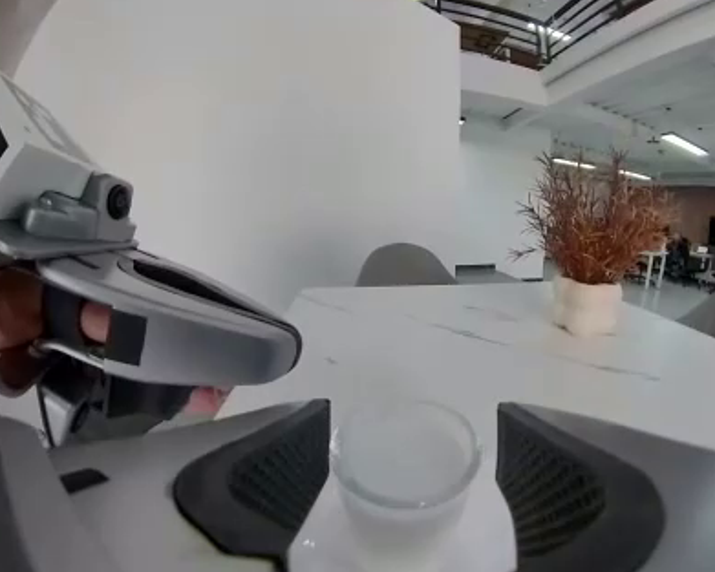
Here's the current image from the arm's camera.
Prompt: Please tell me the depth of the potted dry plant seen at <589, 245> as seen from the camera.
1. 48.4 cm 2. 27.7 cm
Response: 2. 27.7 cm

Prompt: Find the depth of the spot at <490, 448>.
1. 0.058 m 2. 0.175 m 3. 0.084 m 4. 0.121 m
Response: 2. 0.175 m

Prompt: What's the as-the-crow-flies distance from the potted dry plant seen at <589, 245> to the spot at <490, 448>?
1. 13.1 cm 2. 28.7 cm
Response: 2. 28.7 cm

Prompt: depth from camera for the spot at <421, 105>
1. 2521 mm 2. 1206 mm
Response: 2. 1206 mm

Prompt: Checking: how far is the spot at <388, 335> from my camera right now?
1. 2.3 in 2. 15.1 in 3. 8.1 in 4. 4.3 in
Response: 2. 15.1 in

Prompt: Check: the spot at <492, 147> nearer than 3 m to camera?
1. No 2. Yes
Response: 1. No

